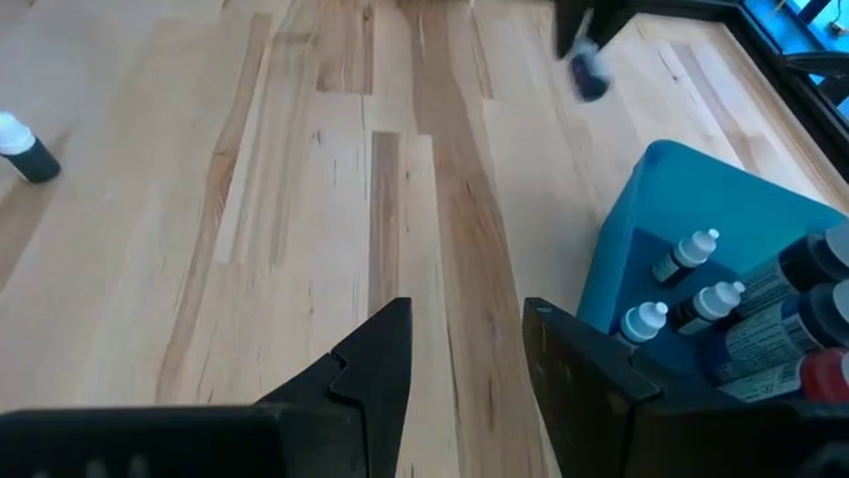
<question>How far forward until the jaws are level with the white cap at pixel [644, 320]?
[a] 1.5 cm
[b] 9.2 cm
[c] 2.7 cm
[d] 5.0 cm</question>
<answer>[b] 9.2 cm</answer>
<question>How far forward until the jaws are level with the white-capped bottle at pixel [691, 252]?
[a] 13.8 cm
[b] 24.7 cm</question>
<answer>[a] 13.8 cm</answer>
<question>How far forward until the jaws are level with the tiny dark bottle at pixel [24, 152]?
[a] 33.1 cm
[b] 13.8 cm
[c] 21.4 cm</question>
<answer>[b] 13.8 cm</answer>
<question>Looking down from my wrist, is the tiny dark bottle at pixel [24, 152] off to my left?
[a] Yes
[b] No</question>
<answer>[a] Yes</answer>
<question>How far does the white cap at pixel [644, 320] sit to either side of the jaws?
[a] left: 9.5 cm
[b] right: 9.5 cm</question>
<answer>[b] right: 9.5 cm</answer>
